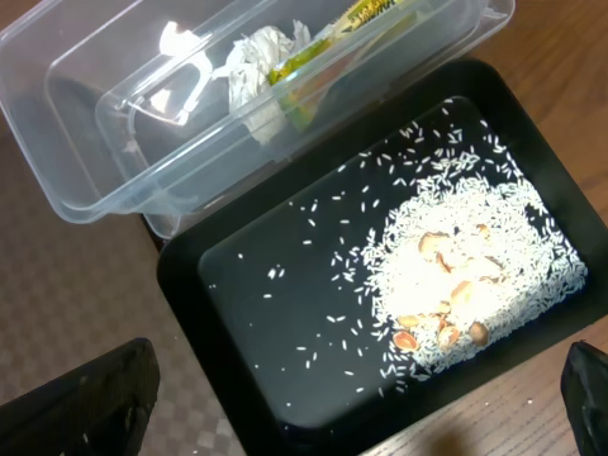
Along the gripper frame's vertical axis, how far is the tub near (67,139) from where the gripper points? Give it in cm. Up 1 centimeter
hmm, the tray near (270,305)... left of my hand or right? Left
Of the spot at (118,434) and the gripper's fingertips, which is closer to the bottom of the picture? The spot at (118,434)
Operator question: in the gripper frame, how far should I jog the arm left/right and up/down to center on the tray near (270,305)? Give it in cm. Left 7 centimeters / down 11 centimeters
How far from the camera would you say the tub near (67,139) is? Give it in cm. 28 centimeters
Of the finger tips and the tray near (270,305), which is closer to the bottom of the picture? The finger tips
